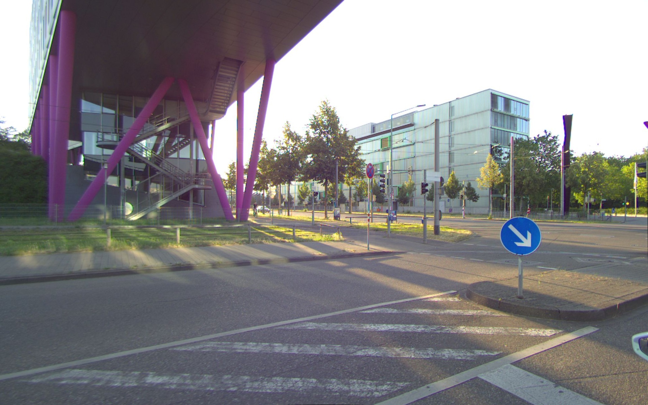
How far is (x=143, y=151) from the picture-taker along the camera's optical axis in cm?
3374

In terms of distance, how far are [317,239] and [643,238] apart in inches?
632

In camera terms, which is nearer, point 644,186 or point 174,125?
point 174,125

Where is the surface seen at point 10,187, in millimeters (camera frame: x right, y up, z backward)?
(-25779, 1363, -27092)

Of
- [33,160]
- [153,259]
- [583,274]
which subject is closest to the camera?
[583,274]

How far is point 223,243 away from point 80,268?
5007 mm

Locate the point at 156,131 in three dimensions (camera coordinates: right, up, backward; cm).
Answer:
(-1515, 633, -2965)

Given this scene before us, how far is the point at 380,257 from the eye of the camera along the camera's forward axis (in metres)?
10.9

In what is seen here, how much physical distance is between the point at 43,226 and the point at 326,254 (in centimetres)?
1740

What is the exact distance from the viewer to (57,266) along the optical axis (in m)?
7.97

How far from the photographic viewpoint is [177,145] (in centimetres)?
3380

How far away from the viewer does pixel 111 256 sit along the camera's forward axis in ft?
31.0

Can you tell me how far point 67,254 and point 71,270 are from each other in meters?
2.24

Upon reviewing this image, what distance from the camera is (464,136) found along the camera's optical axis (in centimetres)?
7728

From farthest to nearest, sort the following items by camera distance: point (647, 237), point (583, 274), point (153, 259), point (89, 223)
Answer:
point (89, 223), point (647, 237), point (153, 259), point (583, 274)

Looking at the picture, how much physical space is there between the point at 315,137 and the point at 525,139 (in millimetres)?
53739

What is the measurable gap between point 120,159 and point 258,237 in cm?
2011

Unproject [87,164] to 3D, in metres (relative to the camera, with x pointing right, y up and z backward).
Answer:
(-22.67, 3.67, -31.52)

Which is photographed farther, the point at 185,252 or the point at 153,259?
the point at 185,252

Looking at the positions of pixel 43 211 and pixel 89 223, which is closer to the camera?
pixel 89 223

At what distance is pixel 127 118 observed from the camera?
32.4 meters

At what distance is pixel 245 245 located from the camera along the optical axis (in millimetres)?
12124

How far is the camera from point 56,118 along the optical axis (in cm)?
2080
